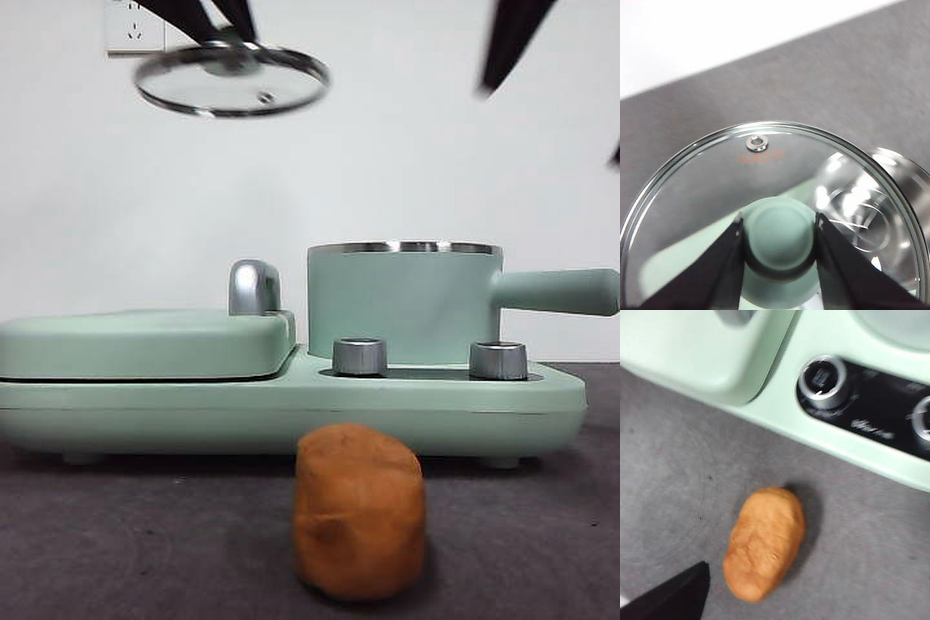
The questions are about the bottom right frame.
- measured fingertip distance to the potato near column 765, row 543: 148 mm.
